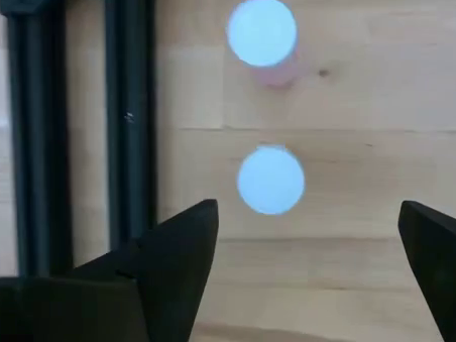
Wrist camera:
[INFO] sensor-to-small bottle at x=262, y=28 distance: 4.6 in.
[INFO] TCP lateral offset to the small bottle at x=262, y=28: Left: 0.6 in.
